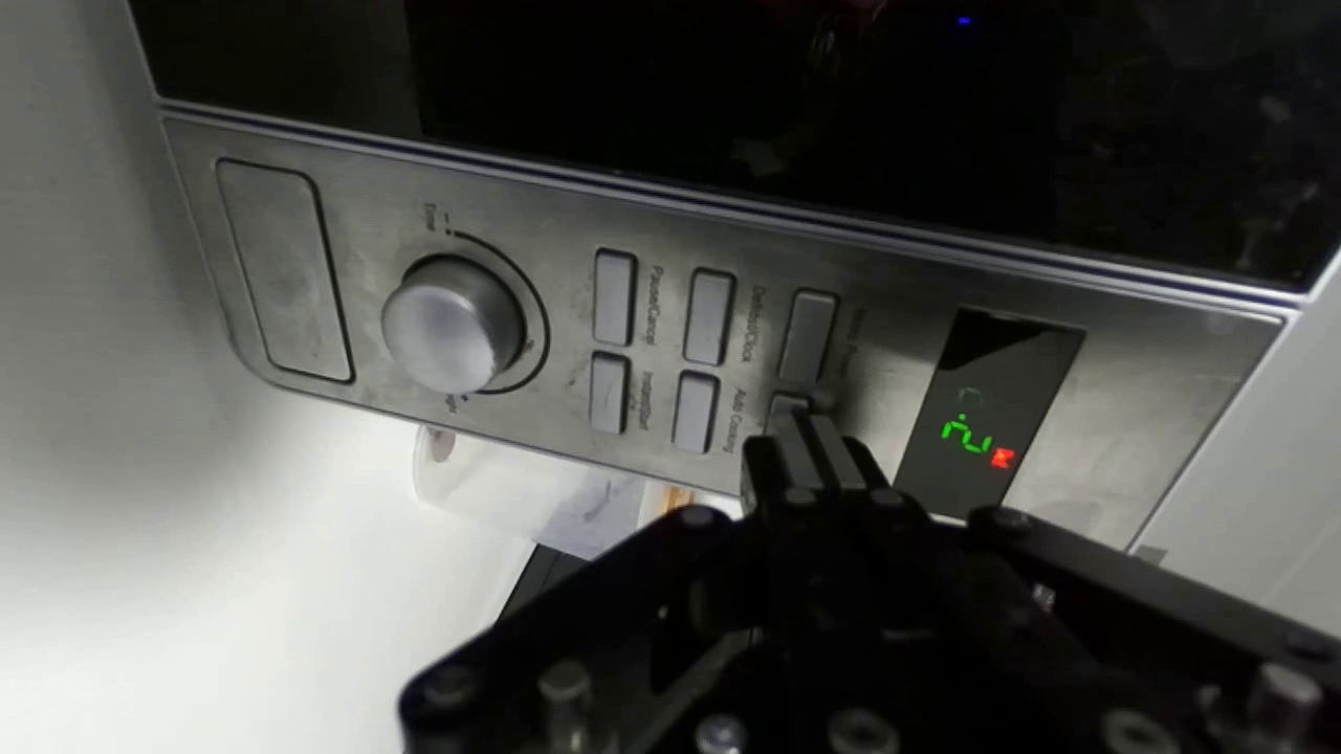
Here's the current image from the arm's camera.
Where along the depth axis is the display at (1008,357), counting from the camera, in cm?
approx. 15.2 centimeters
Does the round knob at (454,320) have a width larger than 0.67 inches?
yes
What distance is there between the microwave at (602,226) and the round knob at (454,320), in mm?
approx. 41 millimeters
